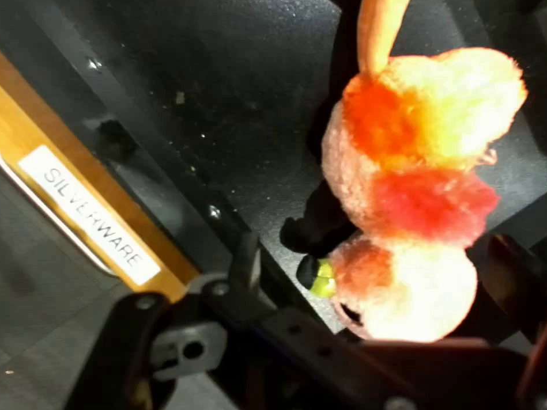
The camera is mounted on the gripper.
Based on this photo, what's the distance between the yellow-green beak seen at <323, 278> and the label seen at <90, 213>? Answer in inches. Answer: approx. 5.3 in
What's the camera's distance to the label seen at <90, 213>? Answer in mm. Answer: approx. 184 mm
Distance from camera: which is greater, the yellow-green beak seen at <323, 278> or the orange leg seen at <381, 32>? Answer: the yellow-green beak
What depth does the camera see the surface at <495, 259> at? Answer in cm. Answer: approx. 15.1 cm
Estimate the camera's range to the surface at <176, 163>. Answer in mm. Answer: approx. 241 mm
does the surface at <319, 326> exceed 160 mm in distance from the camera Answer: no
